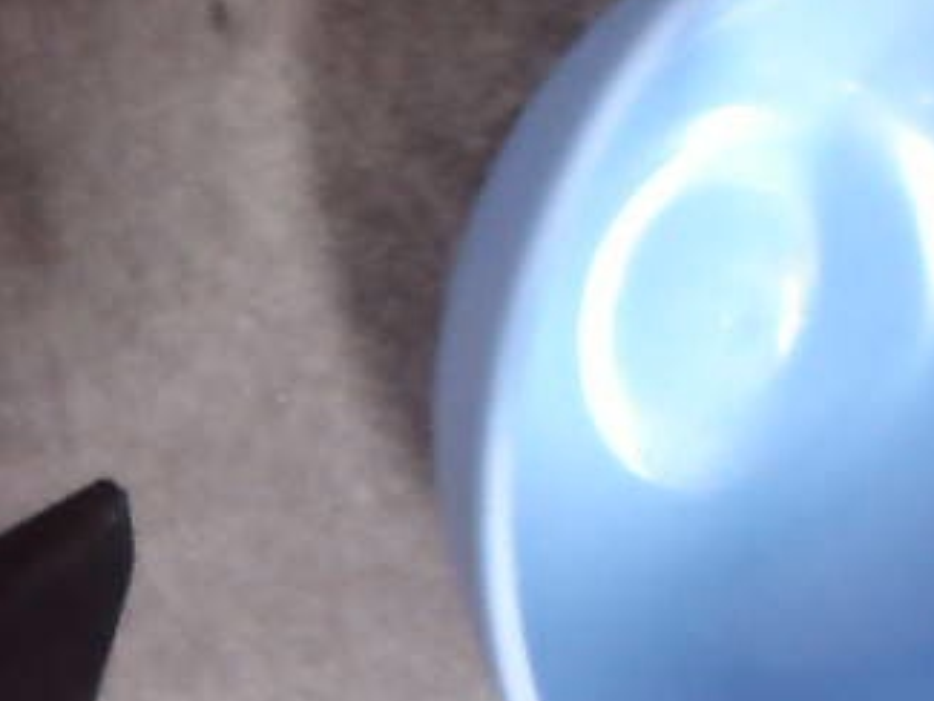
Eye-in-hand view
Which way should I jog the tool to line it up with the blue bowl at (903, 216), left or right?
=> That's right.
